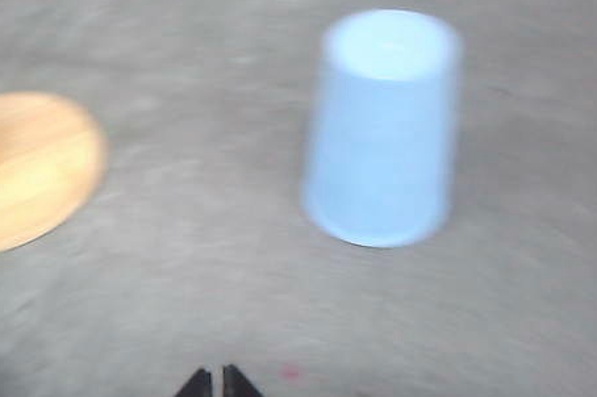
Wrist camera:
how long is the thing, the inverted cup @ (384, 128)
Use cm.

13 cm

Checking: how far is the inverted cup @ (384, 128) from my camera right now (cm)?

29 cm

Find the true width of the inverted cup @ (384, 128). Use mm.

75 mm

